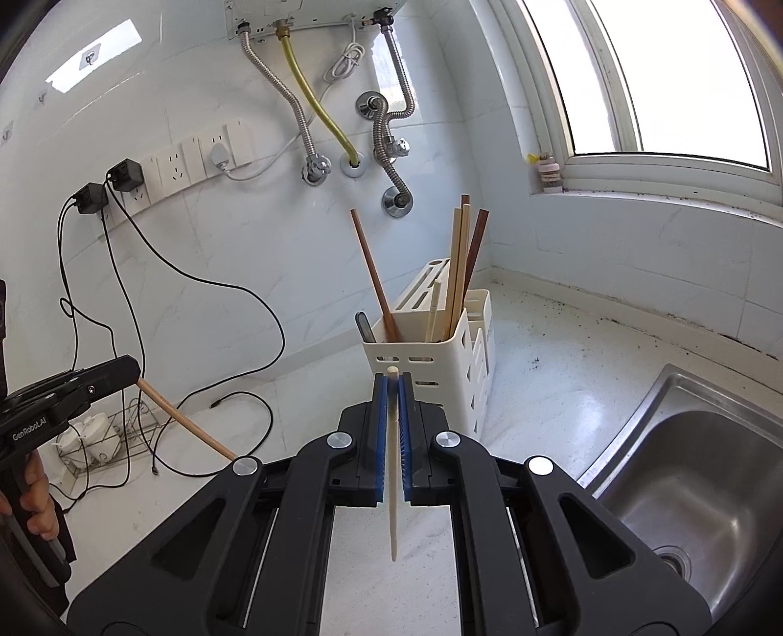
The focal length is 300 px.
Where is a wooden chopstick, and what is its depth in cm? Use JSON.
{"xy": [482, 213], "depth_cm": 21.8}
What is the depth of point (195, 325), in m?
0.477
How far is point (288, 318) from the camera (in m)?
0.551
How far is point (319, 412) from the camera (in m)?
0.435
